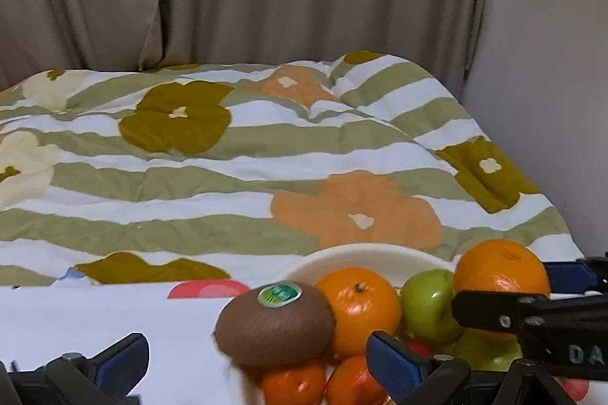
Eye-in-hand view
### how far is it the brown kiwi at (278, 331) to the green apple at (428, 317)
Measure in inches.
~4.1 inches

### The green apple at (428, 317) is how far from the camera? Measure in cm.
Maybe 22.1 centimetres.

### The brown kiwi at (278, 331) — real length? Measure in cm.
I'd put the brown kiwi at (278, 331) at 6.5 centimetres.

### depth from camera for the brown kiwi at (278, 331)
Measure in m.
It's about 0.188 metres away.

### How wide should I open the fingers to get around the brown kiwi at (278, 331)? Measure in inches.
Just about 1.7 inches.

